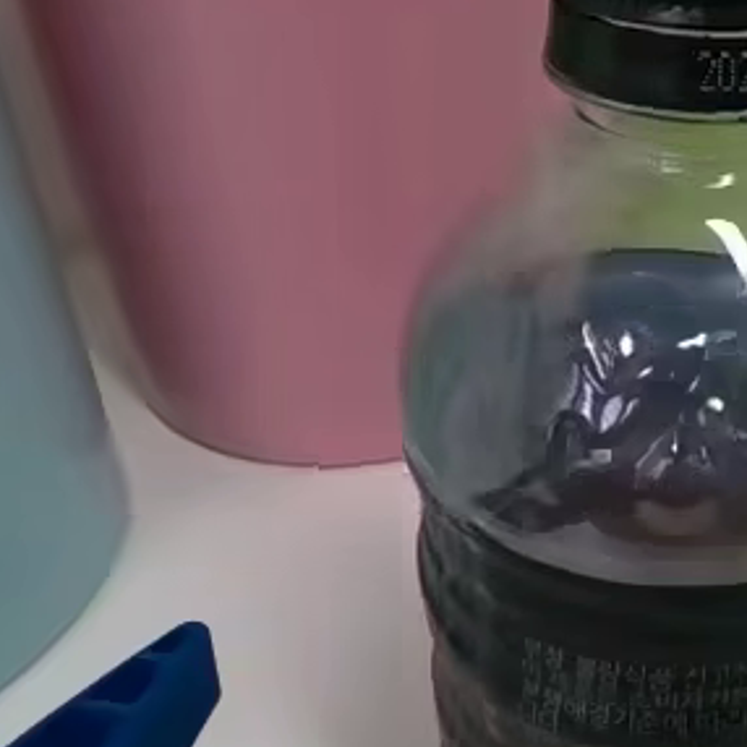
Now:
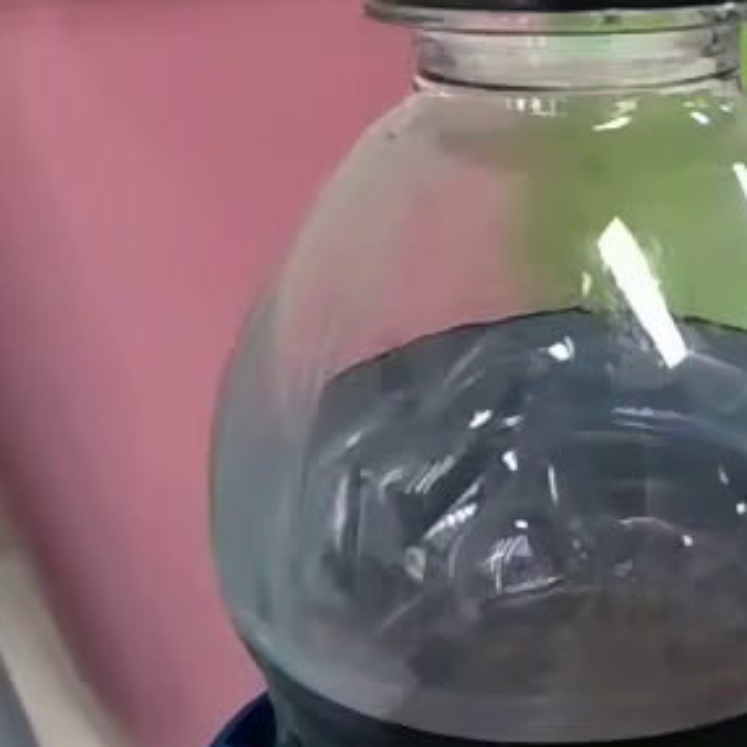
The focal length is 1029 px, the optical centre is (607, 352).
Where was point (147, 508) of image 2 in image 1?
[218, 113]
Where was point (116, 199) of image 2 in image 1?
out of view
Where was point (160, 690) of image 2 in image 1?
[214, 331]
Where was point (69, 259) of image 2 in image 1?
out of view
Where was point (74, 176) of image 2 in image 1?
out of view
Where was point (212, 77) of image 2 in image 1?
out of view
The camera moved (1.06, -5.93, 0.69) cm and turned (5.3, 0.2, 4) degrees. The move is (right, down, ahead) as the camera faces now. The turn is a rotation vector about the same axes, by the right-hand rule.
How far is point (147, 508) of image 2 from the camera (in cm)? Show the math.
In image 1: (218, 113)
Lens distortion: small
Without the rotation = (218, 113) rotated by (-5.3, -0.2, -4) degrees = (208, 238)
Disparity in y = 238 - 508 = -270 px
Pixels from centre = 238 - 352 = -114 px
Depth = (focal length * move down - pixels from centre * move ahead) / disparity = (1029 * (-5.93) - (-114) * 0.69) / (-270) = (-6101.97 - (-78.66)) / (-270) = -6023.31 / (-270) = 22.3 cm
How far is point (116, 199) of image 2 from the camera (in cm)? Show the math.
In image 1: out of view, so can't triangulate
Depth by eye ~ 18.3 cm
